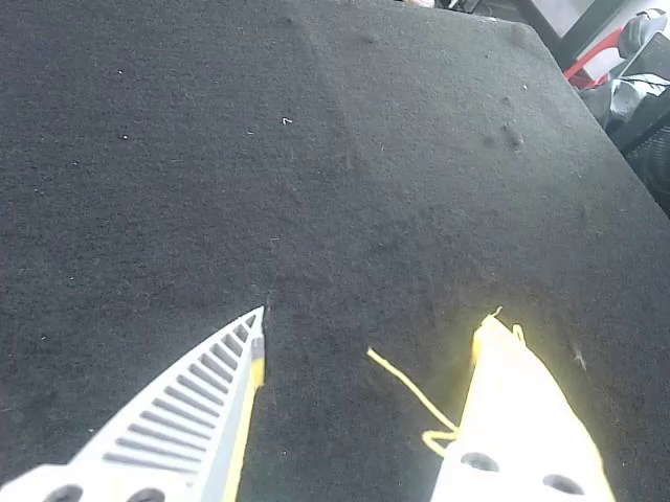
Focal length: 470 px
**Please compute the straight-line distance between pixel [421, 106] and pixel [128, 438]. Report lengths in m. Return JSON.**
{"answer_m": 0.335}

**Is pixel [128, 438] or pixel [303, 45] the nearer one? Return JSON.**
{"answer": "pixel [128, 438]"}

**How far is pixel [208, 243] away from pixel [509, 427] (m)? Return JSON.**
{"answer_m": 0.184}

